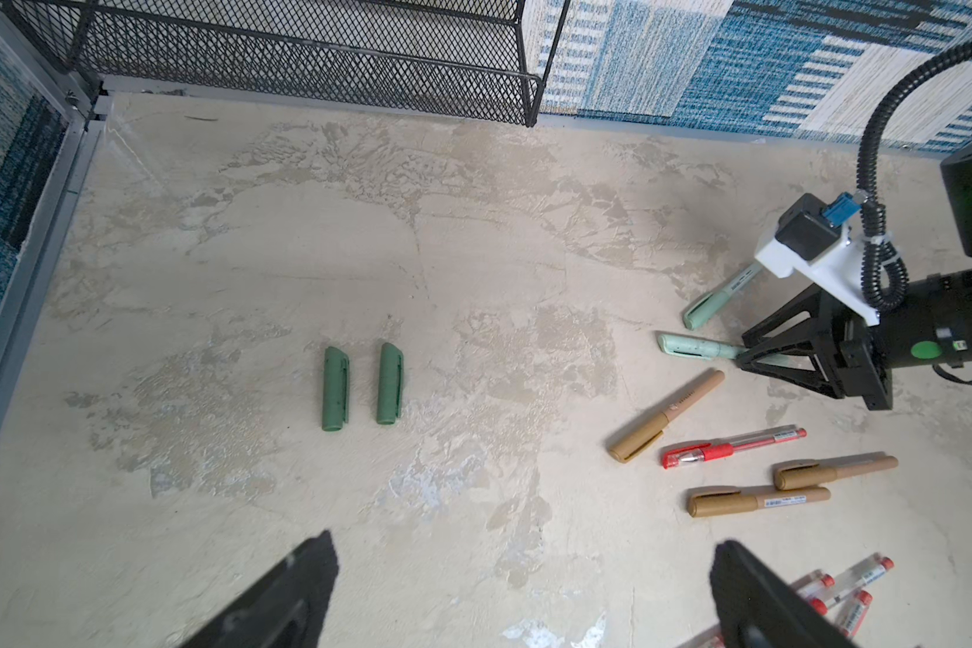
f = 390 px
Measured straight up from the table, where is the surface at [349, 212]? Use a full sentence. Measured up from the table, the surface at [349, 212] is at 0.0 cm.
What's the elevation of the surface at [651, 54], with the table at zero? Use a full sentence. The surface at [651, 54] is 5.8 cm above the table.
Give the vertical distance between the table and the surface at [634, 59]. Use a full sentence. Measured up from the table, the surface at [634, 59] is at 5.1 cm.
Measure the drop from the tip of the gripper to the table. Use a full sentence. To bring its tips level with the table, the hand must descend 20.1 cm.
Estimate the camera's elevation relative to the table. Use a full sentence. The camera is 30.6 cm above the table.
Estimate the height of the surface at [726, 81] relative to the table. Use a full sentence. The surface at [726, 81] is 4.2 cm above the table.
